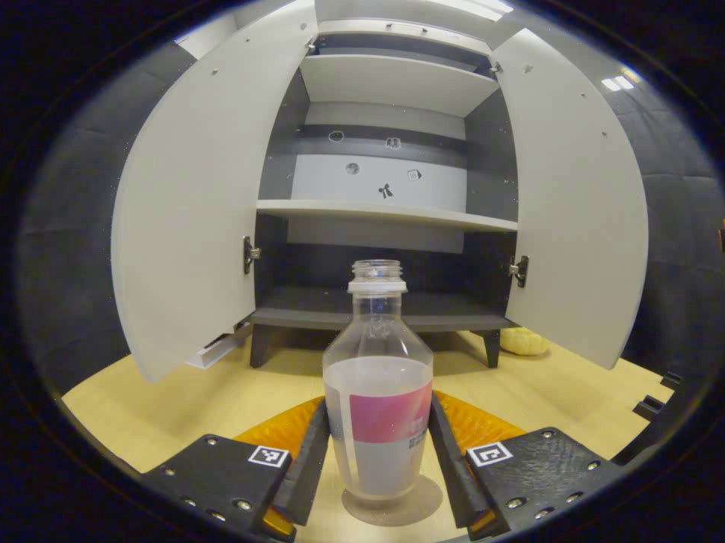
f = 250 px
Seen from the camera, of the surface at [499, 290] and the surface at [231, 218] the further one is the surface at [499, 290].
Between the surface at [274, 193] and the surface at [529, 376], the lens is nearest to the surface at [529, 376].
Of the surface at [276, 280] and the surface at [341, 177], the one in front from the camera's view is the surface at [276, 280].
